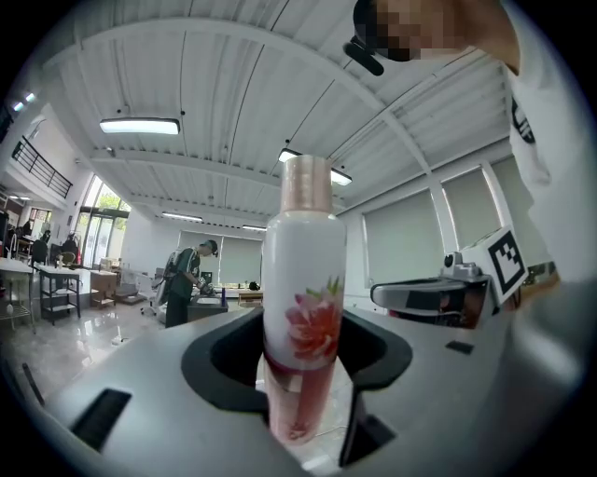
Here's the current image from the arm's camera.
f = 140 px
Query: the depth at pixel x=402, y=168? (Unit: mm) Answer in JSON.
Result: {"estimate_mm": 2081}
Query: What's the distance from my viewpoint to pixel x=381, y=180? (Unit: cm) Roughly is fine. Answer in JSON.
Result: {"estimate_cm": 252}
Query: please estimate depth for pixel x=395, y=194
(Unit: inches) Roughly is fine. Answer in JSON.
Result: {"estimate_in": 101}
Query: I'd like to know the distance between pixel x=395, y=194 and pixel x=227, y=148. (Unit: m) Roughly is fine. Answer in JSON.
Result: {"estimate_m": 3.24}
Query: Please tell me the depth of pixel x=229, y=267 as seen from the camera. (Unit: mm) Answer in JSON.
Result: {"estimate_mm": 5373}
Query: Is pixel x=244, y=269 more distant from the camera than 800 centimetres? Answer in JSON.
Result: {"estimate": false}
